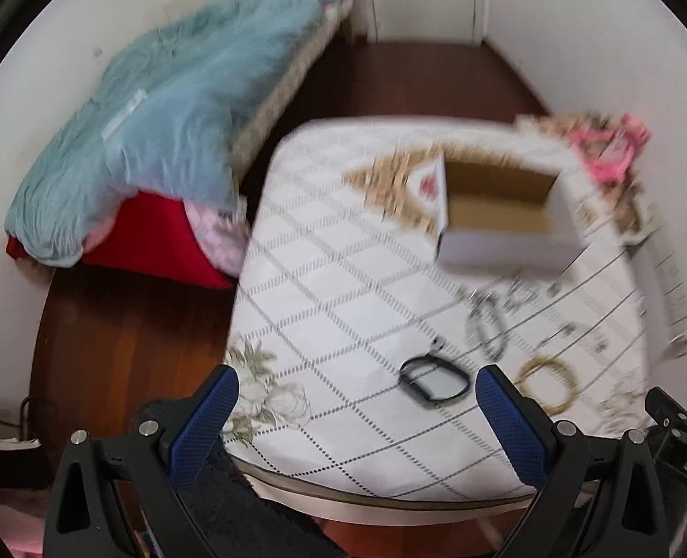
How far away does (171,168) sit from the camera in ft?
1.273

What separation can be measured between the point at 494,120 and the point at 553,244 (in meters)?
1.224

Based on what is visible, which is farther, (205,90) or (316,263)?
(205,90)

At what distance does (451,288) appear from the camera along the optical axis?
0.323 metres

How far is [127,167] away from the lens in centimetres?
36.4

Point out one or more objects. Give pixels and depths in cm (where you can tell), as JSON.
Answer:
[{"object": "wooden bead bracelet", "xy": [545, 382]}, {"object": "blue quilt", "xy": [164, 117], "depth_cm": 37.3}, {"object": "white diamond-pattern table", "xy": [344, 291], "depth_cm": 34.4}, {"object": "open cardboard box", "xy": [502, 216], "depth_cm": 35.1}, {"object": "black band", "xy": [434, 382]}]

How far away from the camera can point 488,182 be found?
347 mm

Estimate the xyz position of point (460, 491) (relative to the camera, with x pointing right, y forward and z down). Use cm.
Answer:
(11.9, 22.2, 22.1)

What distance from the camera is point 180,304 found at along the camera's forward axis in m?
0.904

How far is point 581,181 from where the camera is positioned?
1.177ft

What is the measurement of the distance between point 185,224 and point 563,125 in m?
1.158

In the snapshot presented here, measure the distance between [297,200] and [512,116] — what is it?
1.346 meters

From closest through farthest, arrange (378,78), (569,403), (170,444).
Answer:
(170,444) < (569,403) < (378,78)

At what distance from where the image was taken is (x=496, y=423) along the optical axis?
0.086m

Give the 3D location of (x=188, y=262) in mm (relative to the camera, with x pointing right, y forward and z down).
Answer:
(-359, 603, -39)

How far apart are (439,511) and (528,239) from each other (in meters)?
0.312

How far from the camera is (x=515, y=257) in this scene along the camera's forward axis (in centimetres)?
29.8

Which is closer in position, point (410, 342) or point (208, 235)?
point (410, 342)
